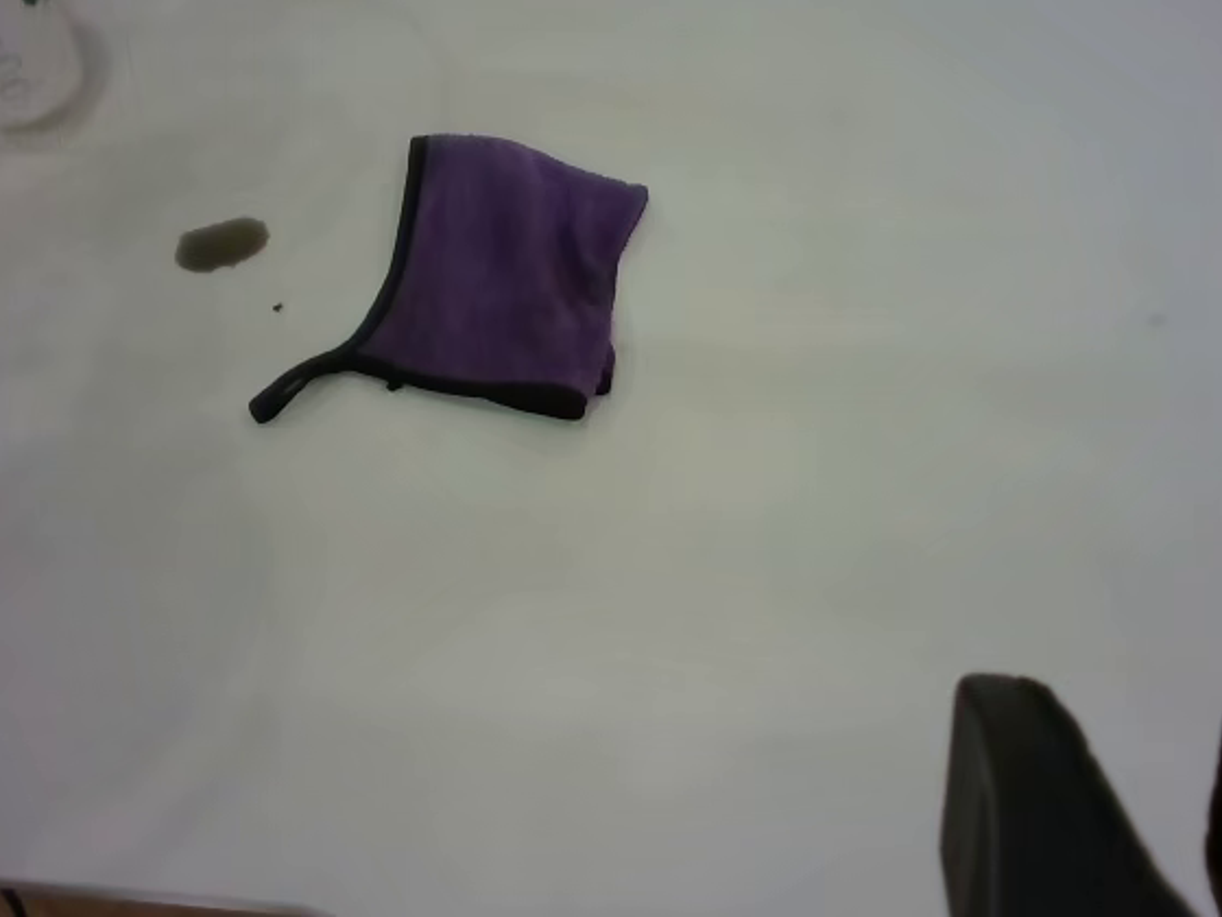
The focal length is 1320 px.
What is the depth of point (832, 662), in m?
0.484
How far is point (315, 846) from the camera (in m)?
0.459
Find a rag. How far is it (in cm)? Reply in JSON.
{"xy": [507, 274], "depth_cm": 56.6}
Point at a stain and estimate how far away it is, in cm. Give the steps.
Pixel: (221, 245)
Opposite edges: (174, 258), (269, 232)
Span in the image = √((269 - 174)² + (258 - 232)²) = 98 px
True span ≈ 4.3 cm
Distance from the camera = focal length × true span / span in the image = 1320 × 4.3 / 98 = 57.9 cm
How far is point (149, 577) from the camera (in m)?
0.514
